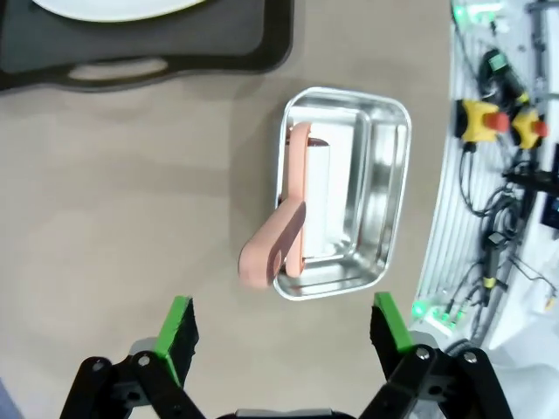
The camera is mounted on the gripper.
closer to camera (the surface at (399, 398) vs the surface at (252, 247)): The surface at (399, 398)
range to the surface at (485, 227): 66.9 centimeters
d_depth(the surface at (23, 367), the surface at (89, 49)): 5.1 centimeters
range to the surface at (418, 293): 64.5 centimeters
